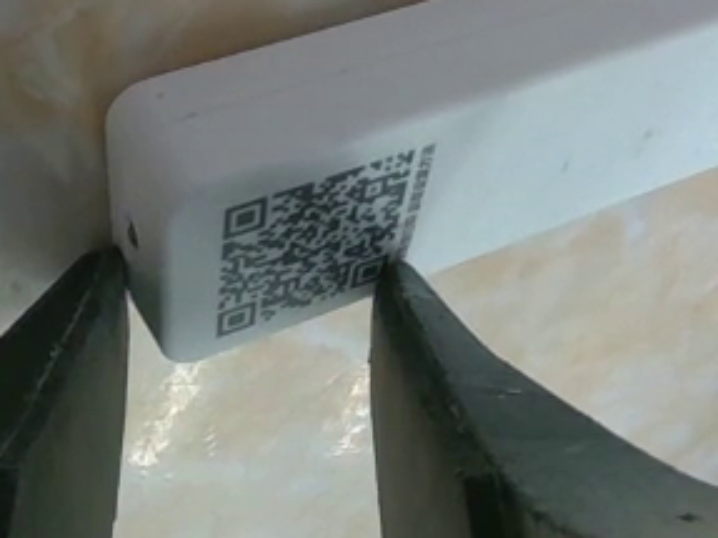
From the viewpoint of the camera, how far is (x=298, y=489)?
0.220 metres

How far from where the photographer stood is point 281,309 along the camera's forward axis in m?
0.143

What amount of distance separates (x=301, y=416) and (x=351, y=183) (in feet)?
0.266

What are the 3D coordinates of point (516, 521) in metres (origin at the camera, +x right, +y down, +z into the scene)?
(0.009, 0.015, 0.070)

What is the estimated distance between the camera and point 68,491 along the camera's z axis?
3.74 inches

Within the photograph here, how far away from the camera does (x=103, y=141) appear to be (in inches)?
5.21

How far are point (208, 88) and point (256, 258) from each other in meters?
0.021

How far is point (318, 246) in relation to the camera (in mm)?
136

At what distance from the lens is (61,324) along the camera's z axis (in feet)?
0.370

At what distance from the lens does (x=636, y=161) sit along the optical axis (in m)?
0.162

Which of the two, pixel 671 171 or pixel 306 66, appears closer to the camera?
pixel 306 66

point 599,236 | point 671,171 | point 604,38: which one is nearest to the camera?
point 604,38

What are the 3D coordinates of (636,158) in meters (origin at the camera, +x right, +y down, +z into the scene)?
(0.040, -0.016, 0.161)

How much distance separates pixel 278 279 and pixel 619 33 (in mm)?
54

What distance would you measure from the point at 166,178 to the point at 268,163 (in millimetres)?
12

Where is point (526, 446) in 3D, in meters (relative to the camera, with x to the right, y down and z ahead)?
(0.013, 0.014, 0.088)

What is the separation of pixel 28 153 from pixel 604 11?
7.7cm

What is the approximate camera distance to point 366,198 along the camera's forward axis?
0.439 feet

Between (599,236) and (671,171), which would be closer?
(671,171)

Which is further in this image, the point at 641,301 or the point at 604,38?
the point at 641,301

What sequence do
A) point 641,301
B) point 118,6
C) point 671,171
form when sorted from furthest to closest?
point 641,301, point 671,171, point 118,6

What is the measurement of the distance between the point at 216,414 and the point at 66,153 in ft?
0.228

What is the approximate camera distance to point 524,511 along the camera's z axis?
0.234ft
